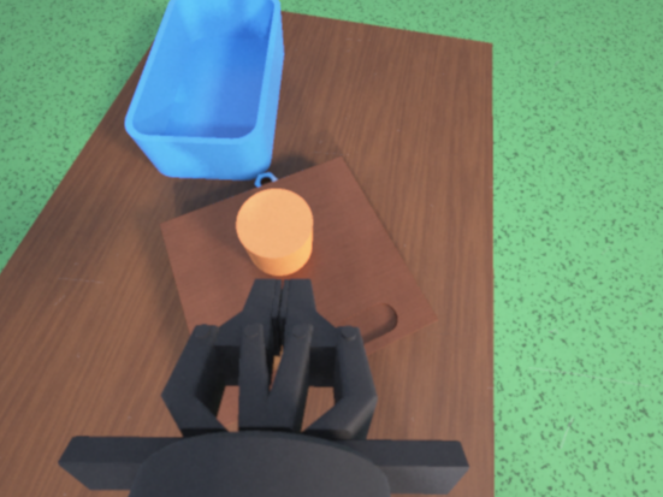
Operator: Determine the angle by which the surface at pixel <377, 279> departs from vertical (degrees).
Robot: 90
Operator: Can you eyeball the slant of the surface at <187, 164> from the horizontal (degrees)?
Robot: 90
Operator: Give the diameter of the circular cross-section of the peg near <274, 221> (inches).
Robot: 2.0
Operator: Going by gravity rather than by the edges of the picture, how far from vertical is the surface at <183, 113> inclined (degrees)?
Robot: 90
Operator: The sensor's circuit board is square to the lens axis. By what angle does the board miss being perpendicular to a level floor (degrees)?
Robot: 70
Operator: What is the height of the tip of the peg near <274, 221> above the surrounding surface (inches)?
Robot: 1.7
